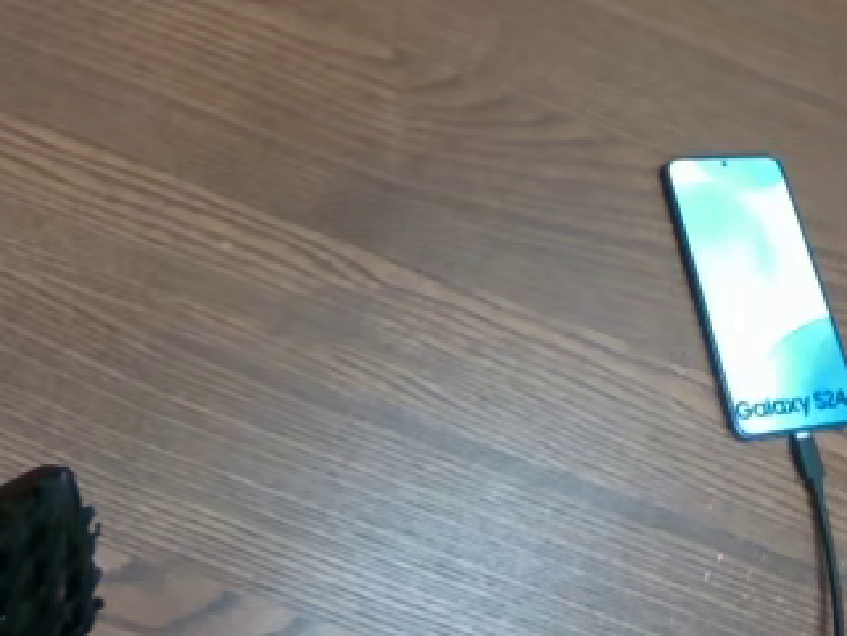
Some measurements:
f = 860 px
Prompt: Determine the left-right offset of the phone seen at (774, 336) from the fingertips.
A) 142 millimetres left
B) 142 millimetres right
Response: B

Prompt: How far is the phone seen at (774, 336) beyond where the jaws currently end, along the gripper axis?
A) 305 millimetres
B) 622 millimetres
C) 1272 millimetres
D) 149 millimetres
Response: A

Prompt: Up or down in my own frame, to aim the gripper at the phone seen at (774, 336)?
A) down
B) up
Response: A

